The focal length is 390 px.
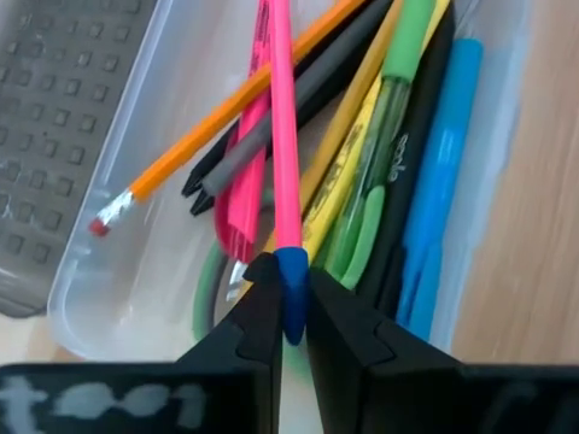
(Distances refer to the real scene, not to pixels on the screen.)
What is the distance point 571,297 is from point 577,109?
7.2cm

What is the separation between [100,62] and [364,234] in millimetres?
162

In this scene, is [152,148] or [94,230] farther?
[152,148]

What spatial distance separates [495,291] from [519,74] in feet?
0.290

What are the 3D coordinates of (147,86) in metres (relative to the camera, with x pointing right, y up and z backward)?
(-0.057, 0.053, -0.154)

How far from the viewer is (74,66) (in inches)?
7.80

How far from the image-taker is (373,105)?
0.146m

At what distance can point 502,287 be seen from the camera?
5.88 inches

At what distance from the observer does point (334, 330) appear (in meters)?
0.072

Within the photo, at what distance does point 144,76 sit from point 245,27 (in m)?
0.061

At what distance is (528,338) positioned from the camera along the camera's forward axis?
145 millimetres

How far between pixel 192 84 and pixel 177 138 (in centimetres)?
2.7

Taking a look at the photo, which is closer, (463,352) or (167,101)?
(463,352)

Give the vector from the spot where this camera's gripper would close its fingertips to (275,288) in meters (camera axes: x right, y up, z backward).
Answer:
(-0.006, 0.004, 0.020)

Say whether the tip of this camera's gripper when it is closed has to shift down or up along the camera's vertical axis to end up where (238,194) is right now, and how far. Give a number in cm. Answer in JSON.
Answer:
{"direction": "up", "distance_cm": 2.9}

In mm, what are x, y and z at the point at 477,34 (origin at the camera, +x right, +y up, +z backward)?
(74, 73, -160)

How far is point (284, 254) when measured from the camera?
4.00 inches

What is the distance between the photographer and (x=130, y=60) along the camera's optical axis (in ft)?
0.632

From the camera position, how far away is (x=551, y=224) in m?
0.151

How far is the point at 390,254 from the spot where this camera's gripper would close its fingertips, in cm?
4.2

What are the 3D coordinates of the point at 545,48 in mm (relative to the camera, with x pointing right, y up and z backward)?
(103, 68, -165)

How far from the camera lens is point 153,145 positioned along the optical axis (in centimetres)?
16.6

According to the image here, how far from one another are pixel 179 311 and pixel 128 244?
0.121 feet

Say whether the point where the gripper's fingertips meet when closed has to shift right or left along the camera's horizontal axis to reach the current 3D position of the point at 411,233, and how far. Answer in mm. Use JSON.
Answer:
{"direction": "right", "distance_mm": 40}

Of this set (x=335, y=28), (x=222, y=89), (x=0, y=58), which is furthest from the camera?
(x=0, y=58)

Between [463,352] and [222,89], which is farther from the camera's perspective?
[222,89]

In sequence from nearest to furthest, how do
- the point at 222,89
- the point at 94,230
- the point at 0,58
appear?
1. the point at 94,230
2. the point at 222,89
3. the point at 0,58
